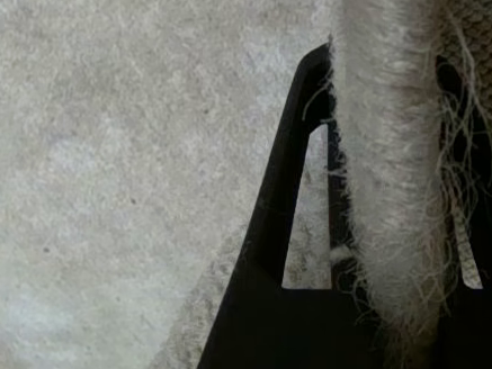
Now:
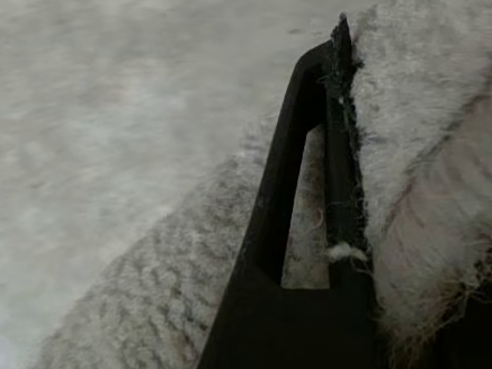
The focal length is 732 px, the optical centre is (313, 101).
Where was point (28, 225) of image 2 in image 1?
[192, 151]
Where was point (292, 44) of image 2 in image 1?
out of view
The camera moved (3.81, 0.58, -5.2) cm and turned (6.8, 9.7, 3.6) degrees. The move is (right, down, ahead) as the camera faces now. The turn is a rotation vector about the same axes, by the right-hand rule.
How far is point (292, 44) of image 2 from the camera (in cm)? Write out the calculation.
Match in image 1: out of view, so can't triangulate
Depth: about 31.9 cm
